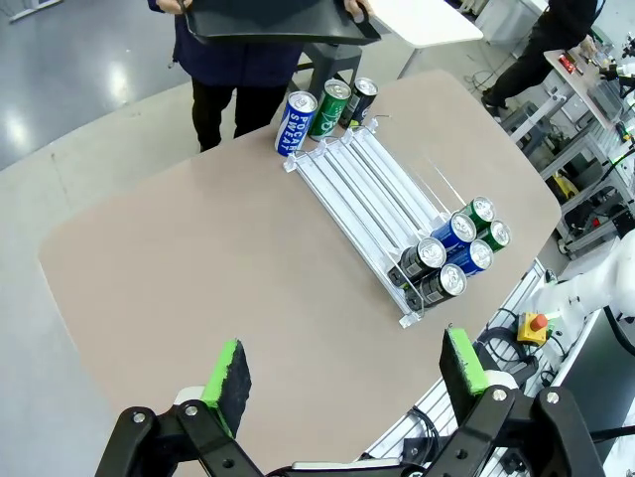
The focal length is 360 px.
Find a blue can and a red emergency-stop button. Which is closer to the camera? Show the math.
Blue can: pixel (457, 233), depth ≈ 55.4 cm
Red emergency-stop button: pixel (539, 322), depth ≈ 78.3 cm
Depths: 55.4 < 78.3
Closer: blue can
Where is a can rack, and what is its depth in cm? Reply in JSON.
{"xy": [378, 206], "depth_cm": 69.8}
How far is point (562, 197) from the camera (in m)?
2.09
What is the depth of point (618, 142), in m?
1.58
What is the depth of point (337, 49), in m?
1.64
